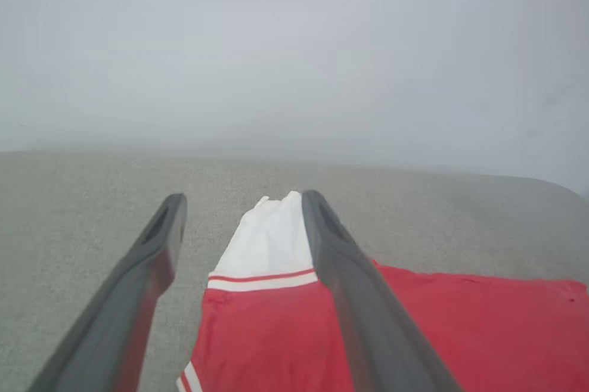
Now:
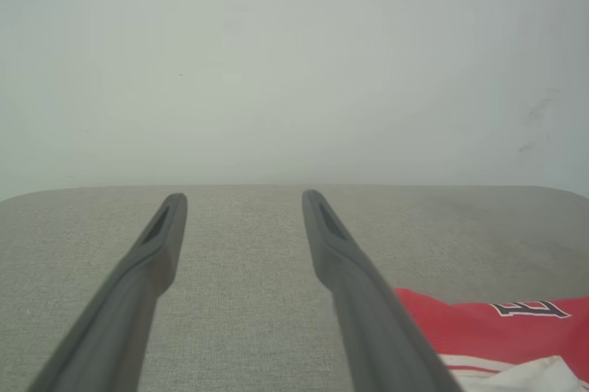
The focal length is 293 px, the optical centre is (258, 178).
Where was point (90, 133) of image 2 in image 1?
[44, 75]
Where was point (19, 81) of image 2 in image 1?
out of view
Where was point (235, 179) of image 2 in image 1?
[223, 143]
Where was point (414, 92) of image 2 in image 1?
[441, 64]
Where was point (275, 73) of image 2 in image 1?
[287, 21]
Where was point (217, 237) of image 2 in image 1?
[212, 248]
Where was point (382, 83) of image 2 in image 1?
[409, 48]
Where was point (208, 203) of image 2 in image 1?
[198, 193]
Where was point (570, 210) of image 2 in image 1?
[576, 220]
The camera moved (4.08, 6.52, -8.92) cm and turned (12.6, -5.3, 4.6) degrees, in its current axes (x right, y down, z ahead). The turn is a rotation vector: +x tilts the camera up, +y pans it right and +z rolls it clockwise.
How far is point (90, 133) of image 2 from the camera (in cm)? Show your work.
Match in image 1: (44, 75)
Lens distortion: small
With the camera's turn undone = (44, 75) rotated by (-12.6, 5.3, -4.6) degrees = (87, 161)
Shift in y = 161 - 133 = 28 px
Pixels from centre = 161 - 178 = -17 px
Depth = (focal length × move down - pixels from centre × move ahead) / shift = (293 × 6.52 - (-17) × (-8.92)) / 28 = (1910.36 - 151.64) / 28 = 1758.72 / 28 = 62.8 cm
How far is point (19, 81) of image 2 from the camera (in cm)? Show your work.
Match in image 1: out of view, so can't triangulate
Depth ≈ 57.4 cm
